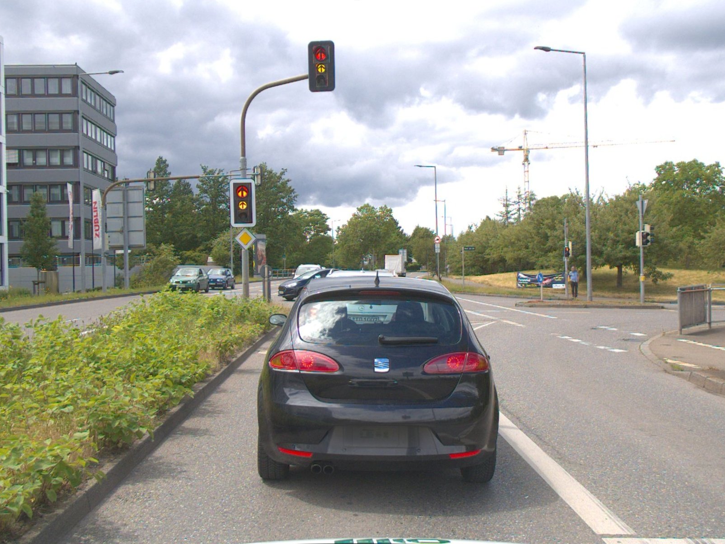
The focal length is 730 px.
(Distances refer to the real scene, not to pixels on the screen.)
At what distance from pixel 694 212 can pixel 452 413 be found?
6483cm

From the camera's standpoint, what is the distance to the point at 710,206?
63.5 metres

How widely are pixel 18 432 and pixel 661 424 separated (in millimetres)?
6000

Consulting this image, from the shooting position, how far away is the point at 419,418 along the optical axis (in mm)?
4711

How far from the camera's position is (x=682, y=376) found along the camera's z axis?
425 inches

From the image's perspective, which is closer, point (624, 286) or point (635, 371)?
point (635, 371)

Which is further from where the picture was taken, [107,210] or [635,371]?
[107,210]

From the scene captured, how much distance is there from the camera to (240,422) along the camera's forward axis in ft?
24.1

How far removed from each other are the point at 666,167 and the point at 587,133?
39.2m

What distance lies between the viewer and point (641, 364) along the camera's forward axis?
1217 cm

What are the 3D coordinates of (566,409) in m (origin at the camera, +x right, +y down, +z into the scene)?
(2.31, 1.48, 8.31)

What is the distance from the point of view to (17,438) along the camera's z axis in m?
5.17

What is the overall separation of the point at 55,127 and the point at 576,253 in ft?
184

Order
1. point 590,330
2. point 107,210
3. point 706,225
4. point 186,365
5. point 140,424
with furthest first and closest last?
point 706,225 → point 107,210 → point 590,330 → point 186,365 → point 140,424

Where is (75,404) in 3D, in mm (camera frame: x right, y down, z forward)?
(-2417, 1060, 6137)

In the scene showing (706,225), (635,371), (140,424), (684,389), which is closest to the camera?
(140,424)

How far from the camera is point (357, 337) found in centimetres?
533

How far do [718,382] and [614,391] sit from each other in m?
1.42

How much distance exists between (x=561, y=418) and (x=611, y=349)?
738cm

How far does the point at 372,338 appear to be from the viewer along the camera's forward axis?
5.27 metres

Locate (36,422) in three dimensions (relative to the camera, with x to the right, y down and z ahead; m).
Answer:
(-2.35, 1.03, 5.26)

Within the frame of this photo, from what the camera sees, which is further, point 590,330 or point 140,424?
point 590,330

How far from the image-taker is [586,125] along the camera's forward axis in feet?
103
